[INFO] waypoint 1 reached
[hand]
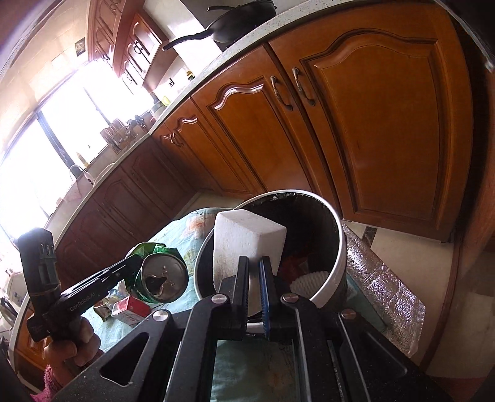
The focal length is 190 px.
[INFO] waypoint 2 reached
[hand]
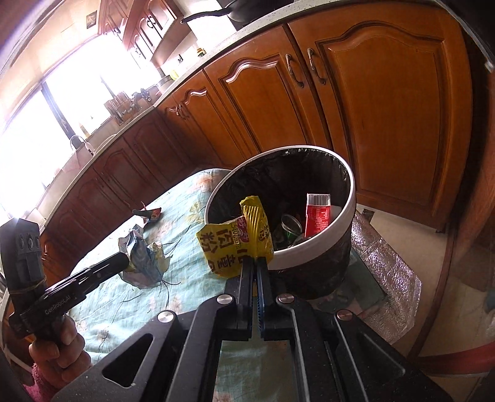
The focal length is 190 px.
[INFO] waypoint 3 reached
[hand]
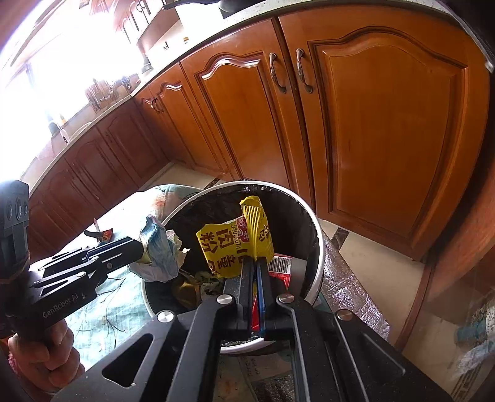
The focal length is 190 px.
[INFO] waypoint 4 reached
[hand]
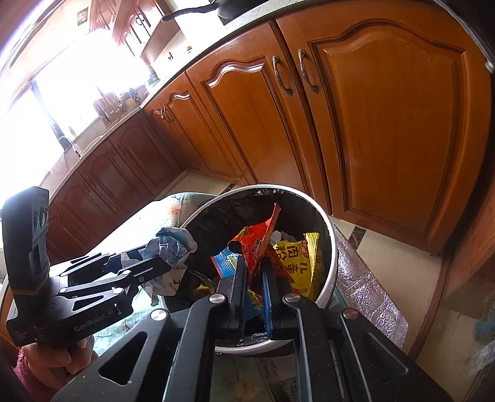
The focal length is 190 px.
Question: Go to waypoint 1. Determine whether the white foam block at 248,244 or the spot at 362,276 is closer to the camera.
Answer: white foam block at 248,244

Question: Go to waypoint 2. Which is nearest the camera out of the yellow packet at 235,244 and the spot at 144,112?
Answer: yellow packet at 235,244

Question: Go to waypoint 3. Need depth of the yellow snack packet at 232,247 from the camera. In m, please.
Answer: 0.125

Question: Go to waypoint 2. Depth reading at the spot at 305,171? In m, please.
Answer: 0.299

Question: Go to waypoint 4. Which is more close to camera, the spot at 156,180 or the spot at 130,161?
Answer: spot at 130,161

